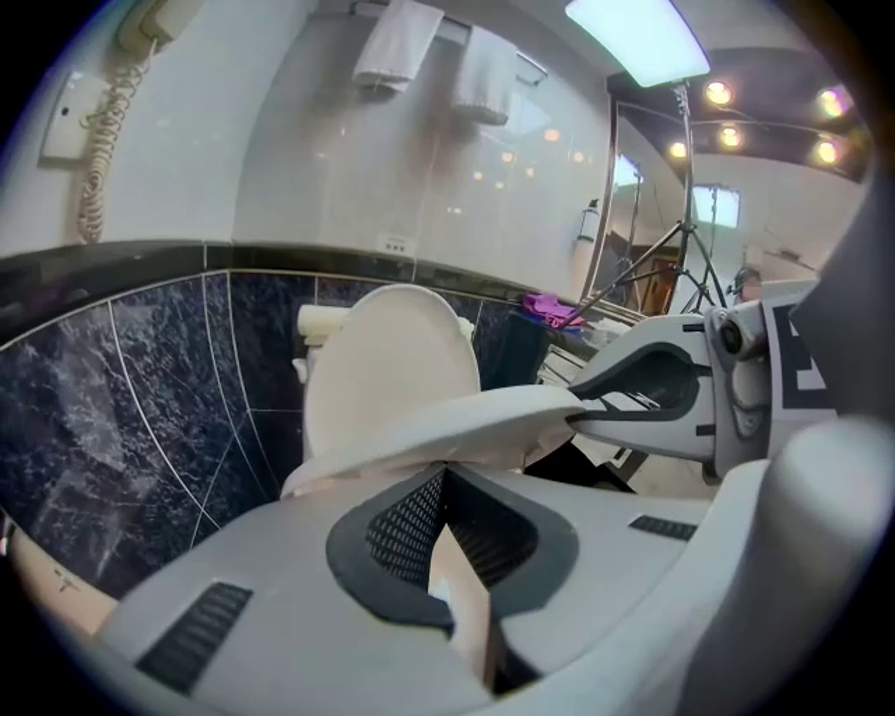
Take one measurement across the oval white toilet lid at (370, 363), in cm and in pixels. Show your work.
Physical size ≈ 30.2 cm
Endpoints: (307, 389), (459, 328)
Size in the image = √((459 − 307)² + (389 − 328)²) = 164 px
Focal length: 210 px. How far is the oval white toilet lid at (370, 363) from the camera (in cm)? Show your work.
Distance from the camera = focal length × physical size ÷ size in the image = 210 × 30.2 ÷ 164 = 38.7 cm
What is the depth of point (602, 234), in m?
0.677
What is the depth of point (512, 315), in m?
0.688
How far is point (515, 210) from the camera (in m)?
0.545
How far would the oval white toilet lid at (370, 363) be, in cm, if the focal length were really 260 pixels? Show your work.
Distance from the camera = focal length × physical size ÷ size in the image = 260 × 30.2 ÷ 164 = 47.9 cm
